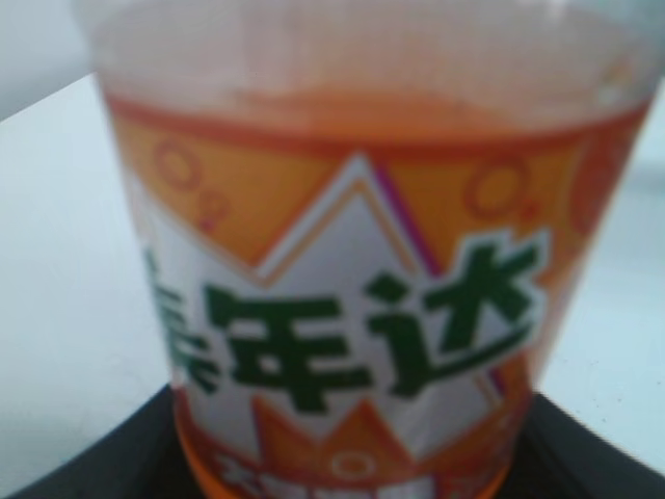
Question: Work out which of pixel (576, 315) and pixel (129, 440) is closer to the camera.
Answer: Pixel (129, 440).

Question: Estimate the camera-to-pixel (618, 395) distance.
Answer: 0.206 m.

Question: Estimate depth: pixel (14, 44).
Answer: 0.417 m.

